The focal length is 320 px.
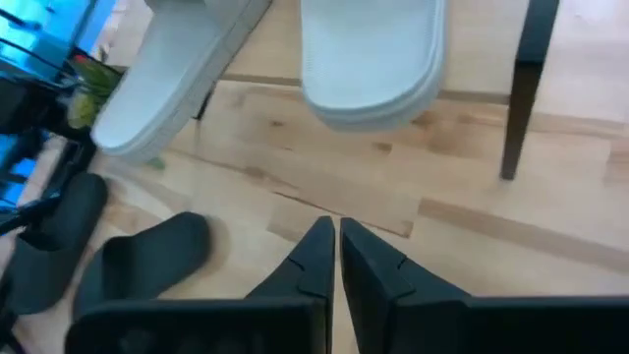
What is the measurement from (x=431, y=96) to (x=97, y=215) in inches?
21.59

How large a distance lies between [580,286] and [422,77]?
0.222m

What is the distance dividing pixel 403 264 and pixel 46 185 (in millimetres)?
715

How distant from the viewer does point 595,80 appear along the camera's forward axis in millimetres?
275

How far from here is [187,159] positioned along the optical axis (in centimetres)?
46.6

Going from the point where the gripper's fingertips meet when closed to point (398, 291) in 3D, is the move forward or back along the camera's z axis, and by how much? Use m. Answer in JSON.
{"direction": "back", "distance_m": 0.049}

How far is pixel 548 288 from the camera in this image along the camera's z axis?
0.817 ft

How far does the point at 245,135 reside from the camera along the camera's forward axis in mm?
431

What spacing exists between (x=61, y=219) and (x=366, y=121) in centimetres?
57.2

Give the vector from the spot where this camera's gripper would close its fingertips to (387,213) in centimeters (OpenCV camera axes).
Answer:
(6.4, 1.8, 21.1)

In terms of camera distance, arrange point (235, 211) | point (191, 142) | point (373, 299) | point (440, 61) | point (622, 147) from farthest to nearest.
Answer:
1. point (191, 142)
2. point (235, 211)
3. point (622, 147)
4. point (440, 61)
5. point (373, 299)

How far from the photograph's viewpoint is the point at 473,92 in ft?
0.549

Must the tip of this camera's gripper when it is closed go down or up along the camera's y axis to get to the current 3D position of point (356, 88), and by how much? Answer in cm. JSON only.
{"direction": "up", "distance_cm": 6.3}

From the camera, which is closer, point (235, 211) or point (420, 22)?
point (420, 22)

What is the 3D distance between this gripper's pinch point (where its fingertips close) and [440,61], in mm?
98

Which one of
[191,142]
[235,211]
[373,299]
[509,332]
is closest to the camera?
[509,332]

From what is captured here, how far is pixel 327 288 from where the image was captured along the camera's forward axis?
0.063 metres

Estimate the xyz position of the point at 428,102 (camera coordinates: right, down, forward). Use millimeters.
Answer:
(57, -37, 157)

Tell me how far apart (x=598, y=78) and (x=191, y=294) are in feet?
1.564

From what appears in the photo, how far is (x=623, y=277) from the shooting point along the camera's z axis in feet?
0.763

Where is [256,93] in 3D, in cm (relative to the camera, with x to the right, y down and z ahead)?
(-7.9, -11.6, 44.5)

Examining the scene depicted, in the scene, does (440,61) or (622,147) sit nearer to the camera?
(440,61)

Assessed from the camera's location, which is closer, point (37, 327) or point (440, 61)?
point (440, 61)

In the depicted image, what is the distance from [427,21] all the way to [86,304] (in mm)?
474

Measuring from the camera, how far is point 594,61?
0.279m

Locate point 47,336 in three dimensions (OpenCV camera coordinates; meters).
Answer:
(-0.410, 0.247, 0.490)

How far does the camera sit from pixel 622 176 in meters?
0.249
